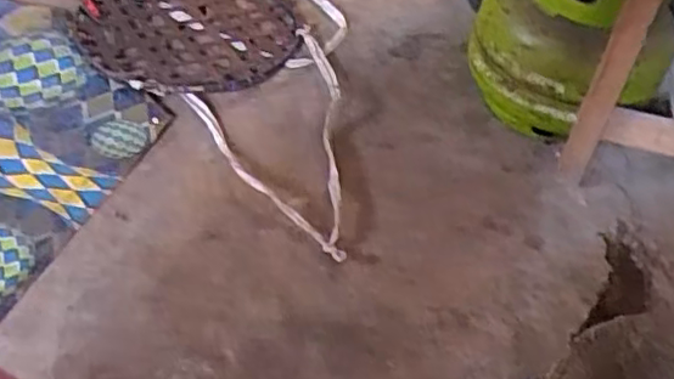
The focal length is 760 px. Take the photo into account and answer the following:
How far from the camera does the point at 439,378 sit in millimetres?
827

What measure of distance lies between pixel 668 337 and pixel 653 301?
5.4 cm

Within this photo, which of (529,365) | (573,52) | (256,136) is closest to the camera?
(529,365)

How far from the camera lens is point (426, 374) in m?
0.83

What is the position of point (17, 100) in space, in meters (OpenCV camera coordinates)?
(-0.475, -0.133, 1.102)

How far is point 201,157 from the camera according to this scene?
1.02 metres

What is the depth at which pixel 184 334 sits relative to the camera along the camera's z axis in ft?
2.73

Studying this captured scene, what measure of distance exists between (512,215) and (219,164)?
0.40 m

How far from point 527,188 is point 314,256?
332 mm

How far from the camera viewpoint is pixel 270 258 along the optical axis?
3.004ft

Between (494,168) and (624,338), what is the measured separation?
0.967 feet

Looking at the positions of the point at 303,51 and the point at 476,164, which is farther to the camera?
the point at 303,51

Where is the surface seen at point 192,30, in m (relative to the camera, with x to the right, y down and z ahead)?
(-0.246, -0.270, 1.278)

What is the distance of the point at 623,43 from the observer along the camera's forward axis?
90.6 centimetres

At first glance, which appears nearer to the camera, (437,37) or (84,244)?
(84,244)

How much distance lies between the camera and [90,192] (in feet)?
3.16

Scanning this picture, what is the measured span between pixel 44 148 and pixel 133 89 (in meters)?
0.17

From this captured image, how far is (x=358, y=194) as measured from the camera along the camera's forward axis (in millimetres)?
1047

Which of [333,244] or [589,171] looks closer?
[333,244]

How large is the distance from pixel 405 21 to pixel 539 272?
0.64 meters

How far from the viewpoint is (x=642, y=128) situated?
1001 mm

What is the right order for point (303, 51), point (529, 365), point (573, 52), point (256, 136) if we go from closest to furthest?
point (529, 365)
point (573, 52)
point (256, 136)
point (303, 51)

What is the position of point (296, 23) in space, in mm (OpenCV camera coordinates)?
(-70, -284, 1295)
